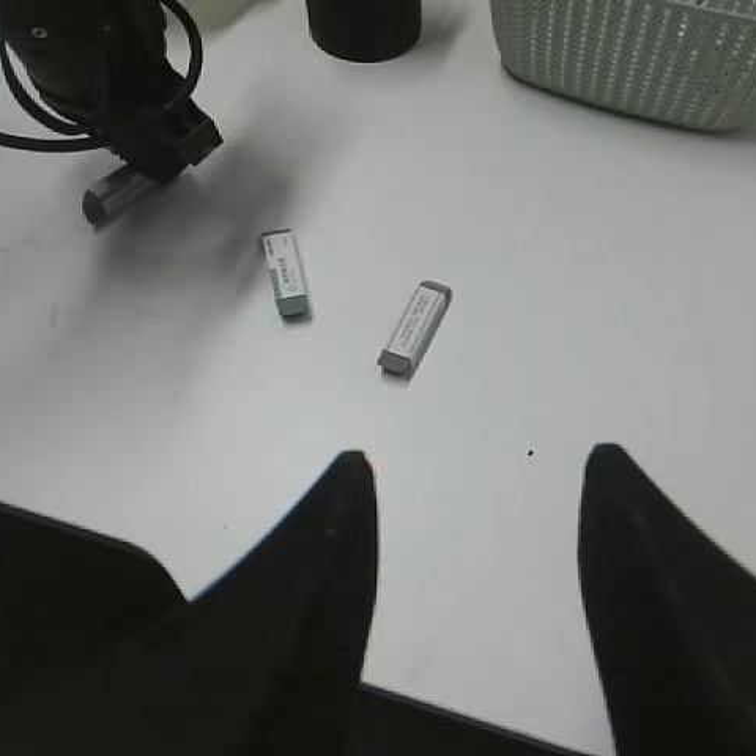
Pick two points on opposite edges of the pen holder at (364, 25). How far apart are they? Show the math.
True span ≈ 7.1 cm
Edges: (311, 31), (421, 31)
Apparent span = 421 − 311 = 110 px
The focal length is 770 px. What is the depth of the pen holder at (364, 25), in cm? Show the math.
Depth = focal length × true span ÷ apparent span = 770 × 7.1 ÷ 110 = 49.7 cm
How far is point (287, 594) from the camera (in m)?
0.078
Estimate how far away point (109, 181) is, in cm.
40.1
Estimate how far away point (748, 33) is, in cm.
41.8
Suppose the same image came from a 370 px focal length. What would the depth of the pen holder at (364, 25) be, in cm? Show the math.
Depth = focal length × true span ÷ apparent span = 370 × 7.1 ÷ 110 = 23.9 cm
